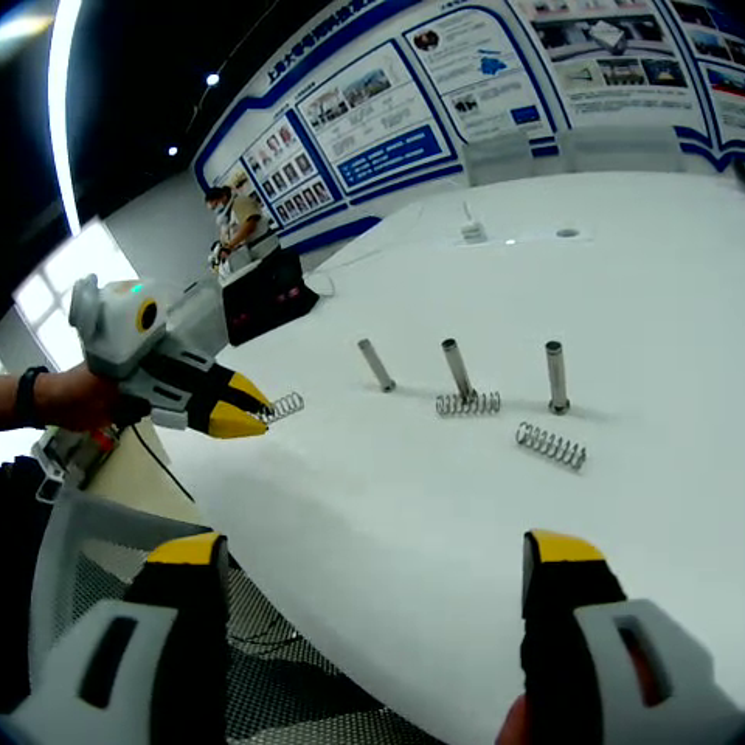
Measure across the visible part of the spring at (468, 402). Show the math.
Actual span: about 5.4 cm
Endpoints: (436, 405), (500, 401)
Apparent span = sqrt((500 - 436)^2 + (405 - 401)^2) = 64 px
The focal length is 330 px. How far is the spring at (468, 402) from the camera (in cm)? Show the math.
Depth = focal length * actual span / apparent span = 330 * 5.4 / 64 = 27.8 cm
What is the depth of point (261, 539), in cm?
24.7
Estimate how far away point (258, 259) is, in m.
2.157
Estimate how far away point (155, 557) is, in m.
0.080
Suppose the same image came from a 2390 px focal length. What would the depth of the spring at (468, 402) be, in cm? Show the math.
Depth = focal length * actual span / apparent span = 2390 * 5.4 / 64 = 201.7 cm
